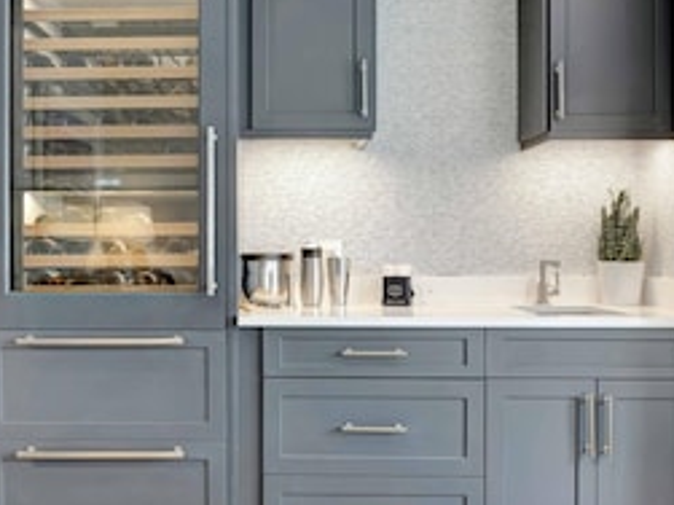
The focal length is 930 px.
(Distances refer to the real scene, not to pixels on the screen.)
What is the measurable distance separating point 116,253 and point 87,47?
68 cm

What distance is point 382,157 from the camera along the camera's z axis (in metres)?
3.61

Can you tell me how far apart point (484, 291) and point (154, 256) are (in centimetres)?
133

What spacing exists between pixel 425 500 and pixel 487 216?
45.6 inches

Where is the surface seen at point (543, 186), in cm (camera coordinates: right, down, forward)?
(78, -25, 365)

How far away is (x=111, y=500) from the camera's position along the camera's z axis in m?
2.94

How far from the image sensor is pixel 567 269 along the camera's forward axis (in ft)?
12.0

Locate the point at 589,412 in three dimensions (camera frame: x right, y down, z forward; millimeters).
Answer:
(790, 505, 3025)

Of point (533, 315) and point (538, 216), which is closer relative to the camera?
point (533, 315)

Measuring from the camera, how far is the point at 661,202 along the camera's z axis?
3.49m

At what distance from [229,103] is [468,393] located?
1.20 meters

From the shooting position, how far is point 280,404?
3.00 meters

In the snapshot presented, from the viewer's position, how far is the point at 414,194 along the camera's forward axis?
11.9 ft

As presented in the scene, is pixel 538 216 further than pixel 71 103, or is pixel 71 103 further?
pixel 538 216

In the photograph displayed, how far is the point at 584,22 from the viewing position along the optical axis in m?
3.33

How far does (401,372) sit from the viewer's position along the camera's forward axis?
3017 mm

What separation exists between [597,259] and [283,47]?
143 centimetres

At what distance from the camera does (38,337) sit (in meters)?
2.93

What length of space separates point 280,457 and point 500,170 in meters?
1.42

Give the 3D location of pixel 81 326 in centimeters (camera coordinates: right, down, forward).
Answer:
(-82, 24, 294)

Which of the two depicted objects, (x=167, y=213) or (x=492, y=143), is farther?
(x=492, y=143)
